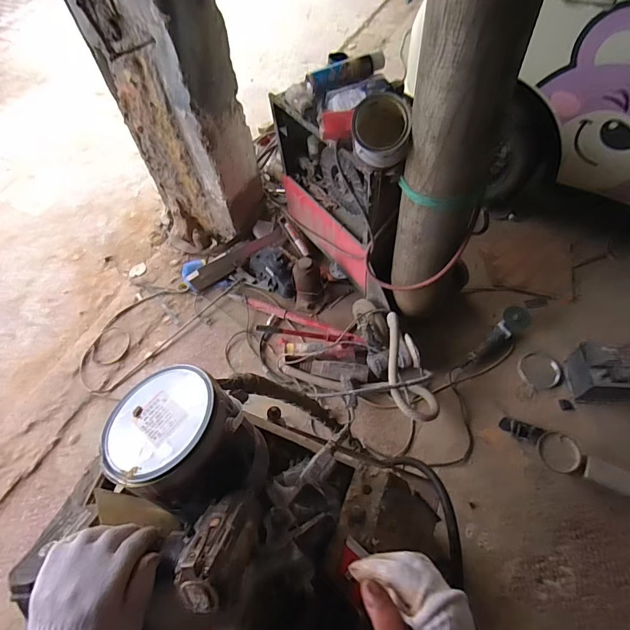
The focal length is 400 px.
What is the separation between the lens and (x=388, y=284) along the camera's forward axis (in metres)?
1.485

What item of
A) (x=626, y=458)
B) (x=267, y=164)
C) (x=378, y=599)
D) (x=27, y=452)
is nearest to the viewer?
(x=378, y=599)

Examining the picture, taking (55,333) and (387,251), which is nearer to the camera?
(387,251)

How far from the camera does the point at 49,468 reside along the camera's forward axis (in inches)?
59.61

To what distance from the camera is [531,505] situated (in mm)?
1272

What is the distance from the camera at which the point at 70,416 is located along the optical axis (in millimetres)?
1602

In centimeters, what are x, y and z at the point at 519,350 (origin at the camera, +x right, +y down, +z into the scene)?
(80.1, 13.8, 155.6)

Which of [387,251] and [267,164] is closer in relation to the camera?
[387,251]

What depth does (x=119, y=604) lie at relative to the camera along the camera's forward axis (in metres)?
0.398

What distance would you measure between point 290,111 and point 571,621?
178.4 centimetres

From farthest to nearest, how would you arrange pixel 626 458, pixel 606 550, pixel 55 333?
pixel 55 333
pixel 626 458
pixel 606 550

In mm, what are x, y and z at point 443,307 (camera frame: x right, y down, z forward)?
(510, -31, 1572)

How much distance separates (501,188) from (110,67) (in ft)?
5.374

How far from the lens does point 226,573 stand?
40.0 cm

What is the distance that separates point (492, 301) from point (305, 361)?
0.872 m

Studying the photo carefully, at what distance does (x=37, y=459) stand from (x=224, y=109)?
151.3 centimetres

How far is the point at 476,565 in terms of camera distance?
1.225 metres

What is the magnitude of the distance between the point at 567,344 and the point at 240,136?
1.536m

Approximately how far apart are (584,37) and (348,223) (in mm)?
979

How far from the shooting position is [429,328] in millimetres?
1548

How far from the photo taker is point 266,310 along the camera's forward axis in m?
1.768

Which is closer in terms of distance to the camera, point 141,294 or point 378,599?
point 378,599

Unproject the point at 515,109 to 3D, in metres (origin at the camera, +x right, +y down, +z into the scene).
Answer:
(0.797, -0.818, 1.584)
